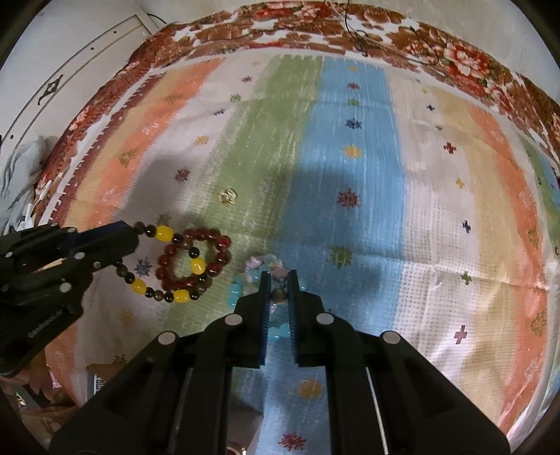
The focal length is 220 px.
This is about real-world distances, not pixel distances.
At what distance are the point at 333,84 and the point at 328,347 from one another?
14.13 inches

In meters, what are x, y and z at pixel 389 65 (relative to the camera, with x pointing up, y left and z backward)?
(0.344, -0.235, -0.319)

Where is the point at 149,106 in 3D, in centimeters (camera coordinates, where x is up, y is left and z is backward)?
(24.5, 26.7, -32.9)

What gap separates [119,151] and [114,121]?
157 millimetres

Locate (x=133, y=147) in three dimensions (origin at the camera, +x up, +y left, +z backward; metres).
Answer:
(0.130, 0.241, -0.276)

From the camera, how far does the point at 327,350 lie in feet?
0.22

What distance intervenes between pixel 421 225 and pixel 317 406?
191 mm

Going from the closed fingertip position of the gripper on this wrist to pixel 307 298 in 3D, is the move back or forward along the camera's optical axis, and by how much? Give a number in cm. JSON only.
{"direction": "back", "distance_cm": 3.3}

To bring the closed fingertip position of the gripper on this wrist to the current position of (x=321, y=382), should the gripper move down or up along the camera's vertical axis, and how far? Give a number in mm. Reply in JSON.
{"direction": "down", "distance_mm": 89}

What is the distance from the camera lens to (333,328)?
73 millimetres

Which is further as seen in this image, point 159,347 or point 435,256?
point 435,256

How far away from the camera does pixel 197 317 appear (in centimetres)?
17.0

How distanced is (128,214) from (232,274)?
0.539 feet

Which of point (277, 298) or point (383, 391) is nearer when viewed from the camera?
point (383, 391)

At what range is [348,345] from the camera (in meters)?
0.06

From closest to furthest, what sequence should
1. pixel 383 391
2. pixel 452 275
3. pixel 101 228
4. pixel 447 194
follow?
pixel 383 391, pixel 101 228, pixel 452 275, pixel 447 194

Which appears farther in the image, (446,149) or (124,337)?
(446,149)

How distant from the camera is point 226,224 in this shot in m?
0.20

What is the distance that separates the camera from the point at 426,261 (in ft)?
0.54

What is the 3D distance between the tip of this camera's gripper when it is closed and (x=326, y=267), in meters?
0.06

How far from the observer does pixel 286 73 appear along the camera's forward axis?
31.2cm

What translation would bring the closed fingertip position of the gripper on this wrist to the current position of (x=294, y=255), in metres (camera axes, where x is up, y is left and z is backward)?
(0.011, -0.011, -0.055)

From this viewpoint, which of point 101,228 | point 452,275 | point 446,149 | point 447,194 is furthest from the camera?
point 446,149

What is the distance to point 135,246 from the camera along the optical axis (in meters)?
0.13

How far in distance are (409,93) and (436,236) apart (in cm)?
27.4

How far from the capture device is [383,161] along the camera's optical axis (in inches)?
8.37

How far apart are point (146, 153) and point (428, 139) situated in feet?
1.32
